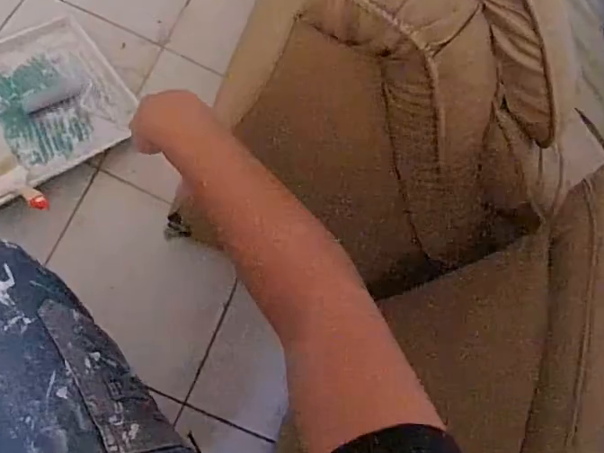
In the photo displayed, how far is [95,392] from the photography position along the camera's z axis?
43.2cm

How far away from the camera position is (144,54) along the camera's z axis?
3.289 ft

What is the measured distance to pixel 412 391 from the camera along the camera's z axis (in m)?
0.328

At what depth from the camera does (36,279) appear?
1.535 ft

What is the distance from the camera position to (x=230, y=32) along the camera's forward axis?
113.7 cm

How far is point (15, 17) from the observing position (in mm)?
916

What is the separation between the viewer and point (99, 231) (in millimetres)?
860
